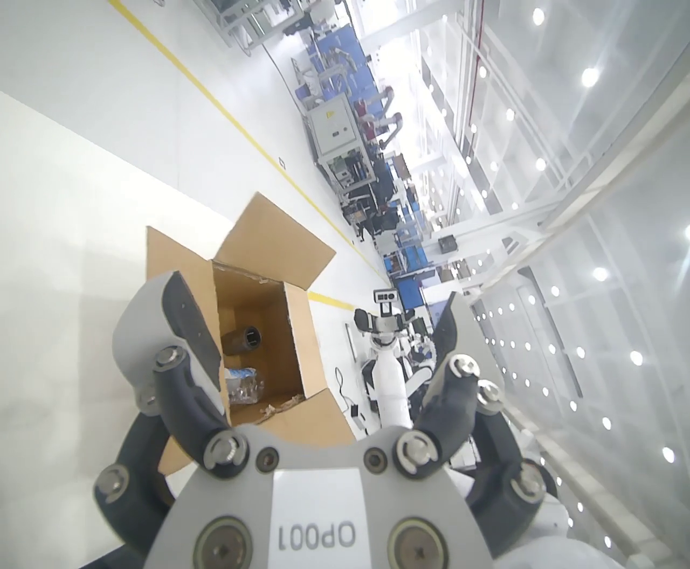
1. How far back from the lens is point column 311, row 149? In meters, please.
About 4.382 m from the camera.
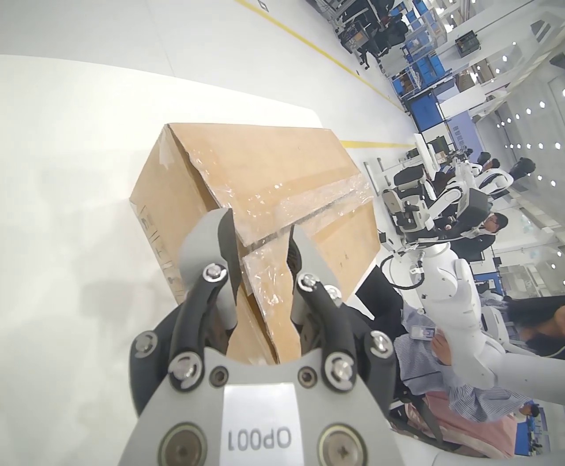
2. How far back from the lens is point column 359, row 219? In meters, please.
About 0.325 m from the camera.
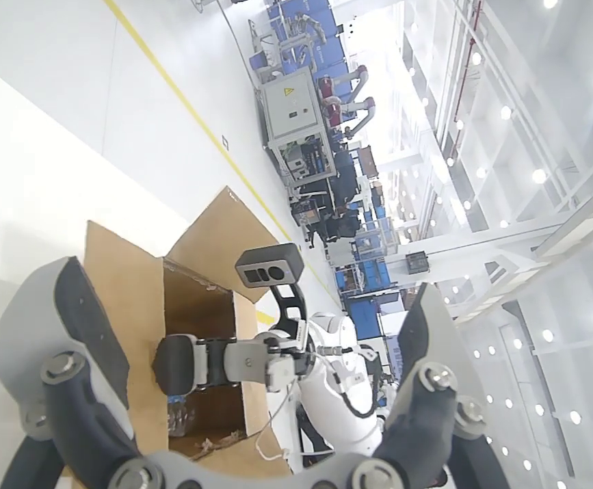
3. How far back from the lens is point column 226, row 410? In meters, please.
About 0.506 m from the camera.
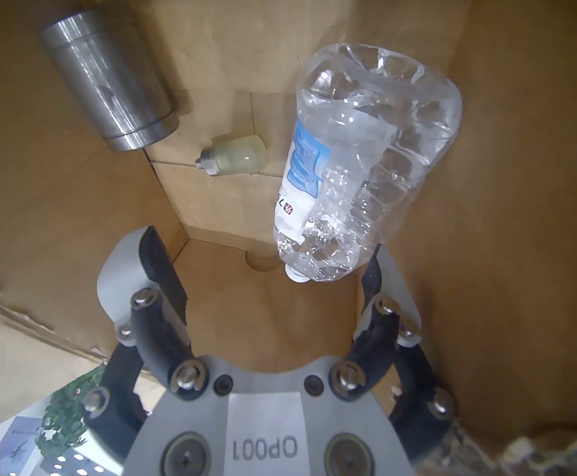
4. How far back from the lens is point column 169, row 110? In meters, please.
About 0.143 m from the camera.
